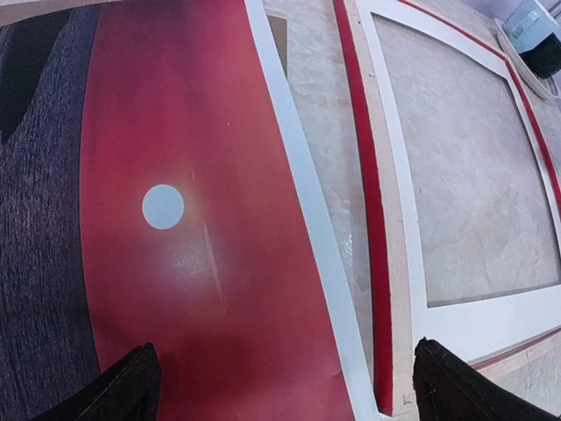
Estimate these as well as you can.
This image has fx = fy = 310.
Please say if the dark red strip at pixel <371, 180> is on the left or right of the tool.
It's right for the dark red strip at pixel <371, 180>.
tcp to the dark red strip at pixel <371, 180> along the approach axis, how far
Close to 0.130 meters.
